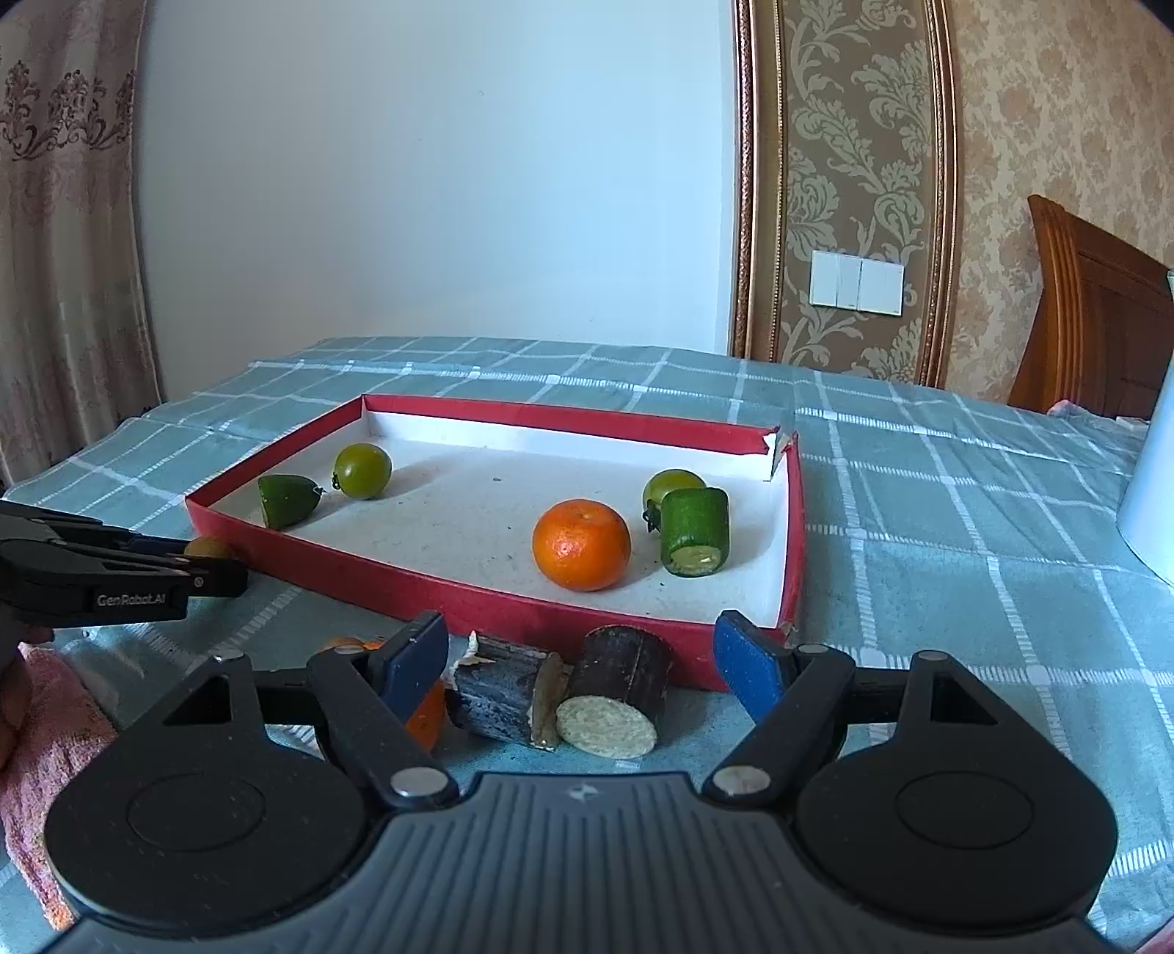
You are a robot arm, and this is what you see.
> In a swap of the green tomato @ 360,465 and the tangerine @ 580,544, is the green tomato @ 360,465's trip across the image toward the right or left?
right
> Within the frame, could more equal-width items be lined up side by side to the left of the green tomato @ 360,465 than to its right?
no
